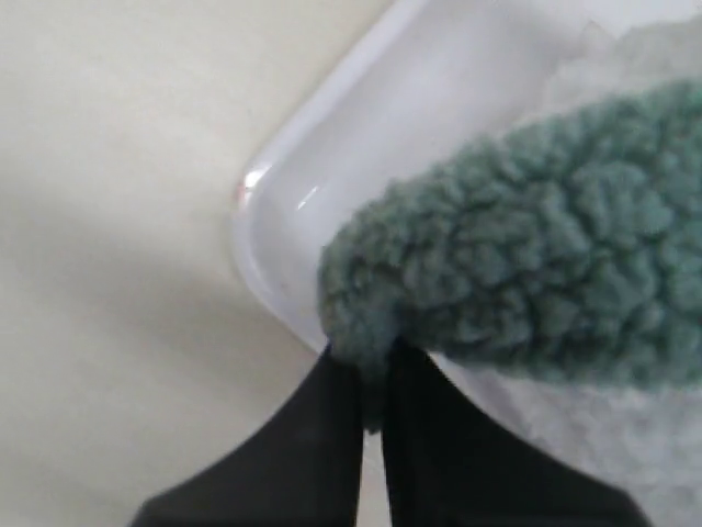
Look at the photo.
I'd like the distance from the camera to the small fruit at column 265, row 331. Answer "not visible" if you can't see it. not visible
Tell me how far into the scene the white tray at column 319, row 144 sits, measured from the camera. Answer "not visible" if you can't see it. about 0.169 meters
